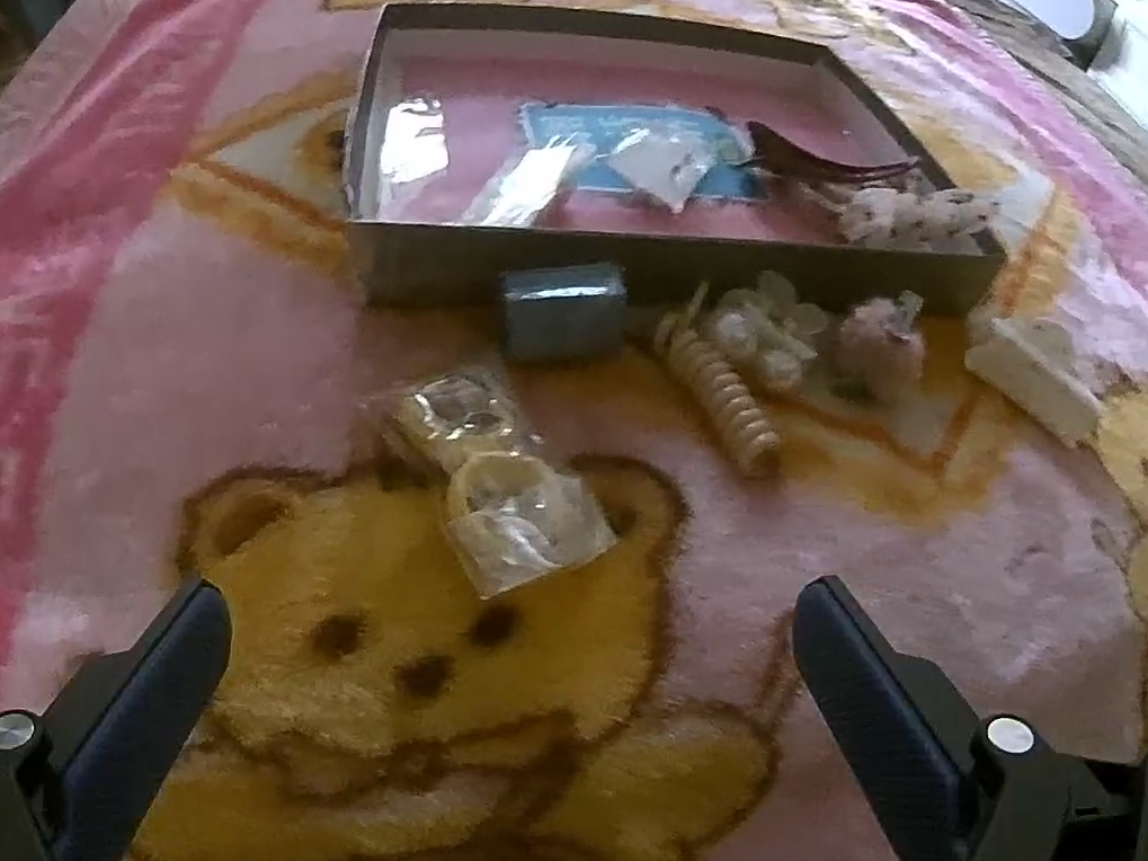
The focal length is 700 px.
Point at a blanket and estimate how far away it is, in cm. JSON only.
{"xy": [56, 380], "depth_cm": 22.7}
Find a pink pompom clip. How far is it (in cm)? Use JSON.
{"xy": [880, 346], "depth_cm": 23.2}
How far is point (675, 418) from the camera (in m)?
0.24
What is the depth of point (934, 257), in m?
0.26
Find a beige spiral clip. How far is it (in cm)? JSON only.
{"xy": [727, 396], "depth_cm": 23.0}
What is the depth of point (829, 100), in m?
0.40
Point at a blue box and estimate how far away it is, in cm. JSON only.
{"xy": [562, 310], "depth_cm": 23.1}
